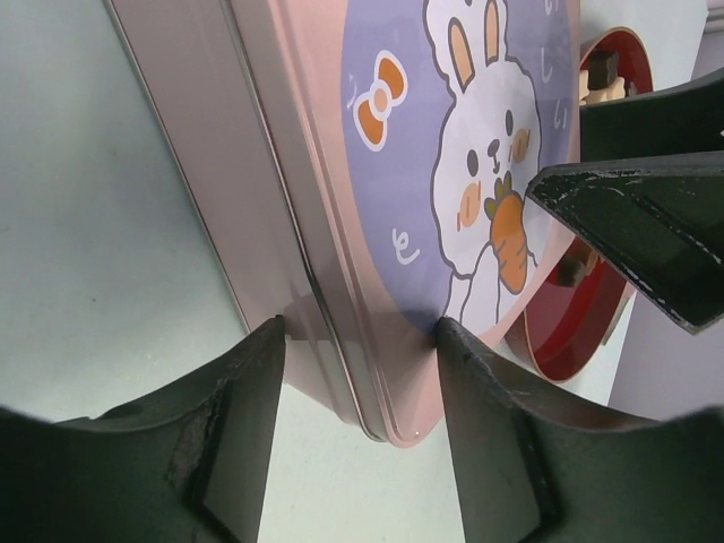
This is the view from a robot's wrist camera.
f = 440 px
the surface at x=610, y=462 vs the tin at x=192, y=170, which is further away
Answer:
the tin at x=192, y=170
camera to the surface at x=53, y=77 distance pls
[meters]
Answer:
approx. 0.116 meters
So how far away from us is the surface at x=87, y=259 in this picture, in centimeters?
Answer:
approx. 12.9 centimeters
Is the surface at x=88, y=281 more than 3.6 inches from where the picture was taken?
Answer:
yep
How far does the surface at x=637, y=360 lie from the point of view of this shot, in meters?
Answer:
approx. 0.703 meters
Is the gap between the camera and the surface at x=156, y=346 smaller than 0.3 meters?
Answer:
yep
